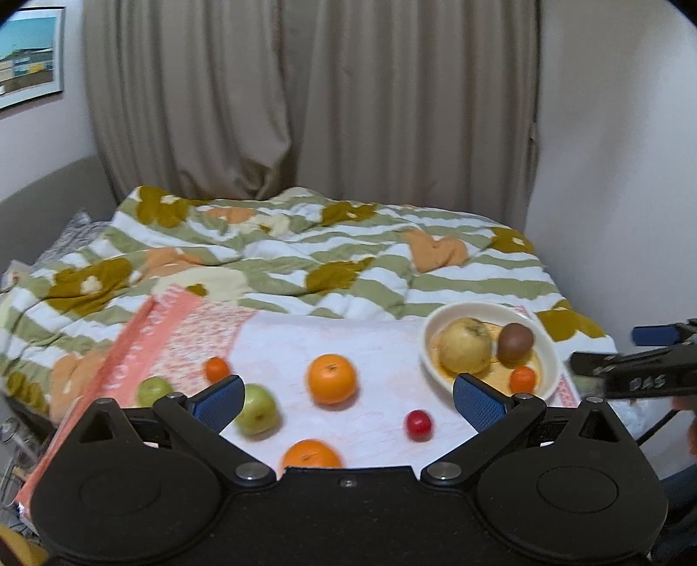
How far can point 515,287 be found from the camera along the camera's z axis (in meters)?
0.859

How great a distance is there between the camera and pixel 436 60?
1047 mm

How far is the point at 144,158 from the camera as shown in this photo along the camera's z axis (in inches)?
50.02

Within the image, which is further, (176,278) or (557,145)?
(557,145)

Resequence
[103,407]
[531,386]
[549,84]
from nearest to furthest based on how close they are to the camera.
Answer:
[103,407], [531,386], [549,84]

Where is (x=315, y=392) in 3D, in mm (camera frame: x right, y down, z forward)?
(-36, 97, 346)

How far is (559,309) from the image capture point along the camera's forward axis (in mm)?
648

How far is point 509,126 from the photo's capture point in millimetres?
1183

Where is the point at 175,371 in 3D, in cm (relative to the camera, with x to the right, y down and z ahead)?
(-23.6, 9.2, 39.1)

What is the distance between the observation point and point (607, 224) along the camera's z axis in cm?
75.6

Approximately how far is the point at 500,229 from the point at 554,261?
259 mm

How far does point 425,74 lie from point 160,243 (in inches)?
48.73

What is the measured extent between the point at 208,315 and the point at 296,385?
22.1cm

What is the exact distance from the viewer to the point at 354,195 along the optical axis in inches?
59.30

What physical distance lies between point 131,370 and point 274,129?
1.148 metres

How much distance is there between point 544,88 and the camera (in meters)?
0.961

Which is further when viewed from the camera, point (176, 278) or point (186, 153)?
point (186, 153)

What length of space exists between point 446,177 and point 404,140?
0.268 metres

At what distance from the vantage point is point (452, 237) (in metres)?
1.056

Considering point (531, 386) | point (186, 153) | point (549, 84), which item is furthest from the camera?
point (186, 153)

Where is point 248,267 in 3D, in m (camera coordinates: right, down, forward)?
(-0.307, -0.111, 0.959)

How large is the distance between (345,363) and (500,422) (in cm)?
28.3

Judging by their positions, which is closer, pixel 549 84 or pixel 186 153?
pixel 549 84
